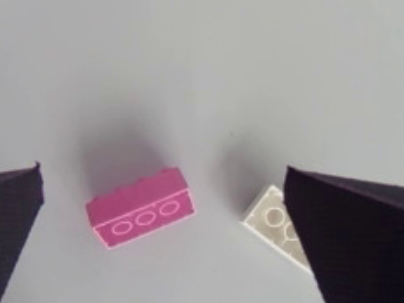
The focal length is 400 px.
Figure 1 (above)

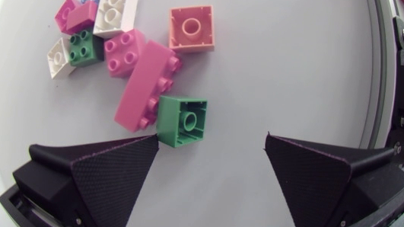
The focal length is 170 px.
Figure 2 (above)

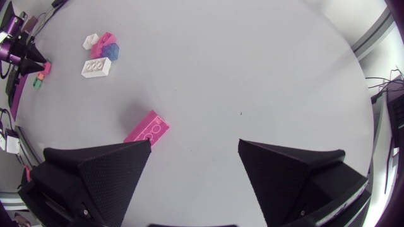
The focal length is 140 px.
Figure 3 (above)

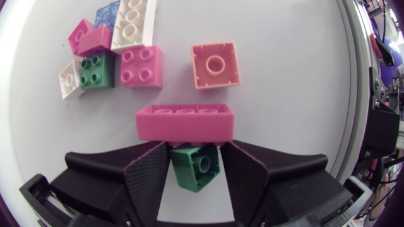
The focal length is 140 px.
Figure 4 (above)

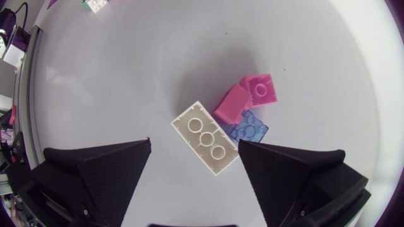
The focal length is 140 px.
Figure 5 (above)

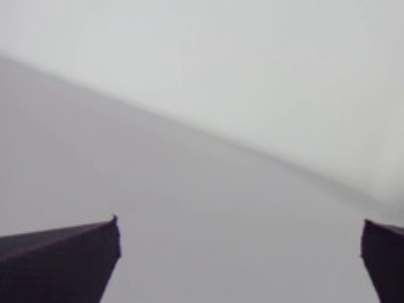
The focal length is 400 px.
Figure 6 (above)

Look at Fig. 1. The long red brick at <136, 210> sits 231 mm from the camera.
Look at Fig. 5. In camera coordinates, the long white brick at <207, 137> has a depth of 126 mm.
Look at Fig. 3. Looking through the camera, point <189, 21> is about 268 mm away.
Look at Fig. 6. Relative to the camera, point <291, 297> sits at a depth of 384 mm.
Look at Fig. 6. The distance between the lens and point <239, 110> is 792 mm.
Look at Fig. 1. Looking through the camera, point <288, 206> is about 116 mm away.
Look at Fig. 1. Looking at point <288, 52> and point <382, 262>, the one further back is point <288, 52>.
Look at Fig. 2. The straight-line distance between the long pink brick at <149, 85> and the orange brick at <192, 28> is 51 mm.
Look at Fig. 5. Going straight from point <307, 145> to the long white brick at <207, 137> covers 145 mm.
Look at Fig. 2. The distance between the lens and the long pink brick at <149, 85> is 109 mm.
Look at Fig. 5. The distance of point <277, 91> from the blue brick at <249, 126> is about 67 mm.
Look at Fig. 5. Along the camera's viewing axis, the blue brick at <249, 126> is 131 mm out.
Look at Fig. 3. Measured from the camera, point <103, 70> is 216 mm away.
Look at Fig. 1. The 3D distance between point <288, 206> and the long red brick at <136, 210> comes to 133 mm.
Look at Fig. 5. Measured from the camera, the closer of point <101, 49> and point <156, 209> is point <156, 209>.
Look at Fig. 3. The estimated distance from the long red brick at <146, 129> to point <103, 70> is 148 mm.
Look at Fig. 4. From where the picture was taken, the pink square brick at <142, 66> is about 100 mm away.
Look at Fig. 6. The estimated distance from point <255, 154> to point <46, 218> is 481 mm.
